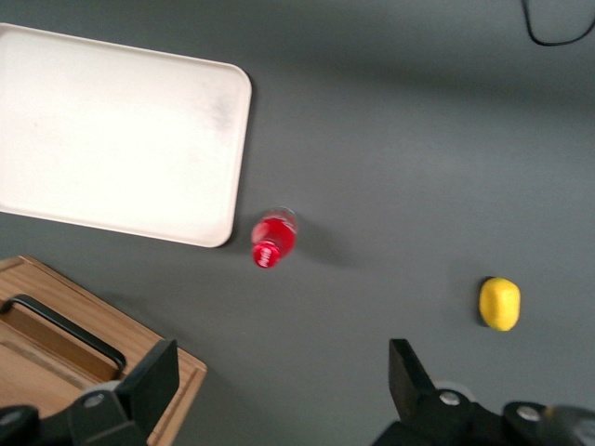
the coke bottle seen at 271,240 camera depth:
15 in
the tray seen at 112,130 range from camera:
21 in
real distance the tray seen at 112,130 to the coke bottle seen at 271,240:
13 in
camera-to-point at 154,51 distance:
20 in
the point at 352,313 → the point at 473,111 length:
14 in
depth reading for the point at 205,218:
21 in
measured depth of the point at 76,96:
20 in
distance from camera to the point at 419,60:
20 in
